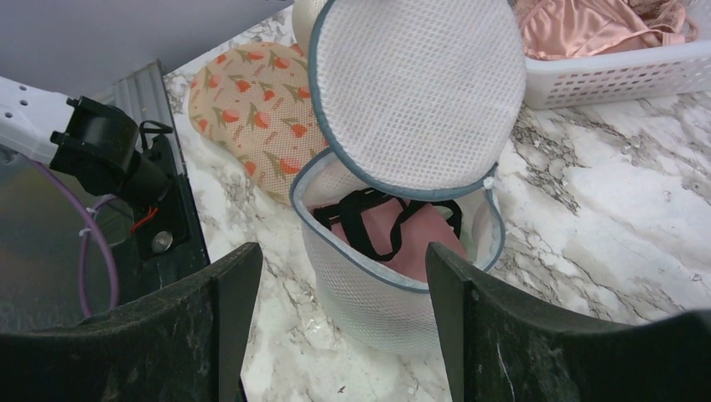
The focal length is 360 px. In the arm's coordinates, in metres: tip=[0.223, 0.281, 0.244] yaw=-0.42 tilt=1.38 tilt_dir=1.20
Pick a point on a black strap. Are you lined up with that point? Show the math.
Black strap: at (344, 213)
Where the gripper would land if lowered straight down: (391, 314)
Error right in the image ≈ -0.028 m
Error up in the image ≈ 0.073 m
Image right, in the arm's axes = (cos(yaw), sin(yaw)) = (cos(-0.42), sin(-0.42)) = (0.913, -0.408)
Image up, in the arm's axes = (-sin(yaw), cos(yaw)) = (0.408, 0.913)
Move = error right × image right + error up × image up = -0.028 × (0.913, -0.408) + 0.073 × (0.408, 0.913) = (0.004, 0.078) m
Goal = tip + move = (0.223, 0.281) + (0.004, 0.078) = (0.227, 0.359) m
Length of the move = √(0.004² + 0.078²) = 0.078 m
Lined up (within 0.02 m)? 0.078 ≥ 0.02, so no
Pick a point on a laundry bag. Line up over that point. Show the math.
Laundry bag: at (418, 85)
Where the gripper would land if lowered straight down: (391, 314)
Error right in the image ≈ 0.039 m
Error up in the image ≈ 0.119 m
Image right, in the arm's axes = (cos(yaw), sin(yaw)) = (cos(-0.42), sin(-0.42)) = (0.913, -0.408)
Image up, in the arm's axes = (-sin(yaw), cos(yaw)) = (0.408, 0.913)
Move = error right × image right + error up × image up = 0.039 × (0.913, -0.408) + 0.119 × (0.408, 0.913) = (0.084, 0.093) m
Goal = tip + move = (0.223, 0.281) + (0.084, 0.093) = (0.307, 0.374) m
Length of the move = √(0.084² + 0.093²) = 0.125 m
Lined up before the move (within 0.02 m)? 0.125 ≥ 0.02, so no
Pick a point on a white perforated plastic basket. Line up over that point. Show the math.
White perforated plastic basket: at (667, 70)
Where the gripper would land if lowered straight down: (391, 314)
Error right in the image ≈ 0.263 m
Error up in the image ≈ 0.206 m
Image right, in the arm's axes = (cos(yaw), sin(yaw)) = (cos(-0.42), sin(-0.42)) = (0.913, -0.408)
Image up, in the arm's axes = (-sin(yaw), cos(yaw)) = (0.408, 0.913)
Move = error right × image right + error up × image up = 0.263 × (0.913, -0.408) + 0.206 × (0.408, 0.913) = (0.324, 0.081) m
Goal = tip + move = (0.223, 0.281) + (0.324, 0.081) = (0.547, 0.362) m
Length of the move = √(0.324² + 0.081²) = 0.334 m
Lined up before the move (within 0.02 m)? 0.334 ≥ 0.02, so no
